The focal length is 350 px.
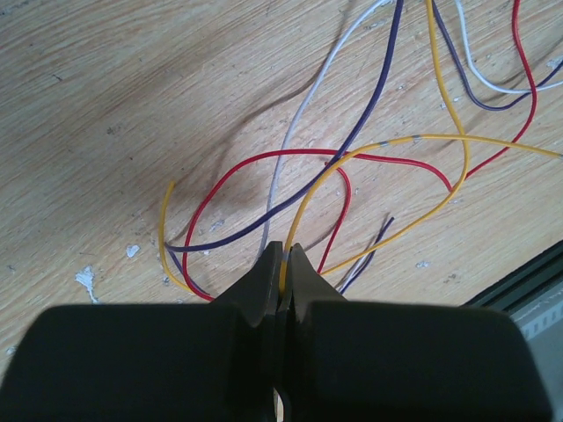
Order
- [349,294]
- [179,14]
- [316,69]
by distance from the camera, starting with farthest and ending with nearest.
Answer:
[349,294] → [316,69] → [179,14]

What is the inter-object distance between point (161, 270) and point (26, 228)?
0.057m

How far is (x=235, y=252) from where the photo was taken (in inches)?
6.94

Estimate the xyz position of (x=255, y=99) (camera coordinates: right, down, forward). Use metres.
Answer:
(-0.011, -0.046, 0.141)

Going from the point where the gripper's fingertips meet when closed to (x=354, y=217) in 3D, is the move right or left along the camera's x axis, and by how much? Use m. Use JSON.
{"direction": "right", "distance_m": 0.046}

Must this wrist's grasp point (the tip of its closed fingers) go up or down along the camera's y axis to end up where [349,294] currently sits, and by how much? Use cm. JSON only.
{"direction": "down", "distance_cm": 3.6}

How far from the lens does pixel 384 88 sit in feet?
0.517

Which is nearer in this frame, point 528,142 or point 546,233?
point 528,142

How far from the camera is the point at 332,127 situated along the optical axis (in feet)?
0.521

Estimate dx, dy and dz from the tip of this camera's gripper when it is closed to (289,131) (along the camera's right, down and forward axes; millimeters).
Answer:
(10, -53, 3)

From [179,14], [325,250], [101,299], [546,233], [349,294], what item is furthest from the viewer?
[546,233]

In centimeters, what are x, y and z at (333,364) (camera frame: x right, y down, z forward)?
(0.5, 1.4, 3.1)

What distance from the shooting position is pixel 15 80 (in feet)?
0.365

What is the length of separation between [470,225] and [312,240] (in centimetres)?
11.8

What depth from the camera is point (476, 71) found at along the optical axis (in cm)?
16.9

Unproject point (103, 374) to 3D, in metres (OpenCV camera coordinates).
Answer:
(-0.016, 0.014, 0.030)

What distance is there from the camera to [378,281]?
0.229m

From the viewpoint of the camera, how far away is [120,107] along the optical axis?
0.411ft

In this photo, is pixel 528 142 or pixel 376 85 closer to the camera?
pixel 376 85

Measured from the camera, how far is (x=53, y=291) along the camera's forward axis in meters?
0.153

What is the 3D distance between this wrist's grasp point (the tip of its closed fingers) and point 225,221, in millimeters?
29

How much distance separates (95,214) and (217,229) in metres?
0.053

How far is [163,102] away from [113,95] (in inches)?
0.67

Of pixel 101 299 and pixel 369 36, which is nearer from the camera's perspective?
pixel 369 36

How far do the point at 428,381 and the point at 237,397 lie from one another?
0.97 inches

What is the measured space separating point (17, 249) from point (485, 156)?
0.793ft

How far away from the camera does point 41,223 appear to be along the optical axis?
0.137 metres
